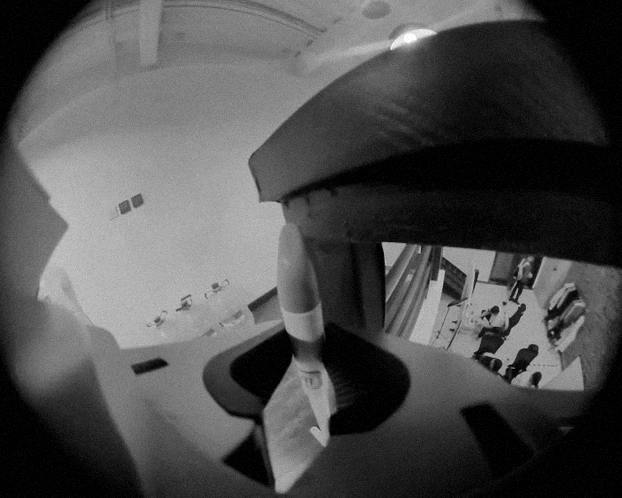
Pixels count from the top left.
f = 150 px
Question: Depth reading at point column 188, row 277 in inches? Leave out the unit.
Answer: 42.4

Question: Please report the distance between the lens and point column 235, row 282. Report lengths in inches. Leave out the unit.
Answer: 54.2

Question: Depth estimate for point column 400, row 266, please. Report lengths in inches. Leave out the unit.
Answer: 11.8

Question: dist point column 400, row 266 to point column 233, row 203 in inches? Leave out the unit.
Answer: 56.3

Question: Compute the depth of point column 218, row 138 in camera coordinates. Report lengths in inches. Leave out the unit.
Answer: 42.1

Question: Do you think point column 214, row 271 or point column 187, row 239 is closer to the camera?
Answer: point column 187, row 239

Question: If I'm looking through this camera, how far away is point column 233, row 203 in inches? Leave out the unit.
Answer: 50.4

